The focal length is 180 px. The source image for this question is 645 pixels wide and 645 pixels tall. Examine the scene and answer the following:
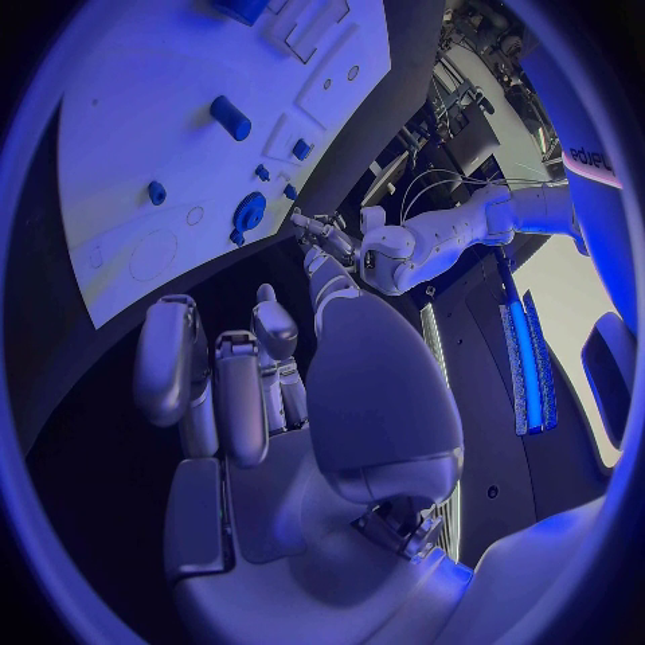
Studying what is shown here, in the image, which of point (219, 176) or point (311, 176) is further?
point (311, 176)

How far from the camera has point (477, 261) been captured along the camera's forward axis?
215.9 centimetres

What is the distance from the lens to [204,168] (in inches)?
5.39

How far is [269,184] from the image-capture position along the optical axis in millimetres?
260

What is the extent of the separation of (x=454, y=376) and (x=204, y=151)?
6.651ft

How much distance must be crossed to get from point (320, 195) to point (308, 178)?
0.16 meters

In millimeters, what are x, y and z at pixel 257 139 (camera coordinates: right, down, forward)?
(-71, -173, 165)

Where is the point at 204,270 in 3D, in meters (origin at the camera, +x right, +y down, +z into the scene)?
(-0.213, -0.078, 0.300)

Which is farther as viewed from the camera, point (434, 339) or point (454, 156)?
point (434, 339)

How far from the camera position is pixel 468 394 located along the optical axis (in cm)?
121.6

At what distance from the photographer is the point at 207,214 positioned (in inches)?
7.62

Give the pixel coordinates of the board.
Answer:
[161,149]

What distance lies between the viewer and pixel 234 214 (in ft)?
0.80

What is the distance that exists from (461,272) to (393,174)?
1835 mm

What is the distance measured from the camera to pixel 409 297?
248.6 cm

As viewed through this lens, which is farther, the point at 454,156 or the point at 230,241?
the point at 454,156

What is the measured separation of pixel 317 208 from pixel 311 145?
32.7 centimetres

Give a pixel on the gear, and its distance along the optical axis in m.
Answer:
(247, 211), 0.248 m

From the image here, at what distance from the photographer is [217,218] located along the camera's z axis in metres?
0.21
